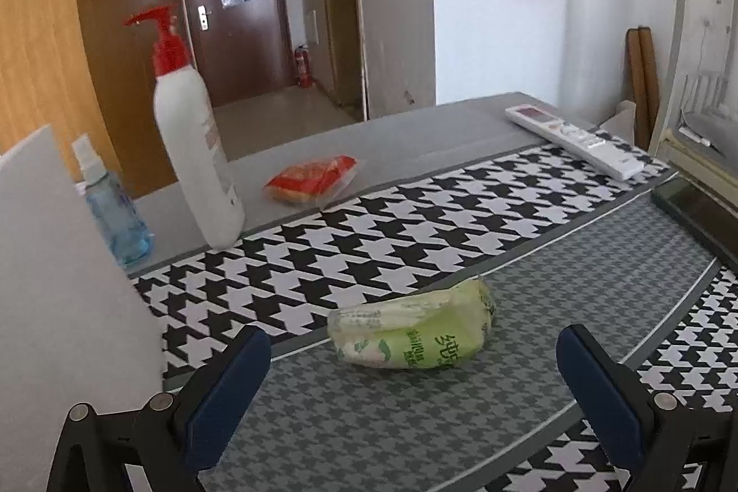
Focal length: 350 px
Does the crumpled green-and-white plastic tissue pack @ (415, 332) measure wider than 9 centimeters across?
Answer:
no
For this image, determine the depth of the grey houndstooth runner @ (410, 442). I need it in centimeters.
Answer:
approx. 14.6 centimeters
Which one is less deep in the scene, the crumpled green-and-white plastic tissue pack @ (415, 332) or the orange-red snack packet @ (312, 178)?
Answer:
the crumpled green-and-white plastic tissue pack
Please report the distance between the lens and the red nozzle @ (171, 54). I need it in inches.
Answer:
approx. 7.0 inches
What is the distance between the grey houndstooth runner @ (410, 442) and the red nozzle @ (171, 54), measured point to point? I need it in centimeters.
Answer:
approx. 28.4 centimeters
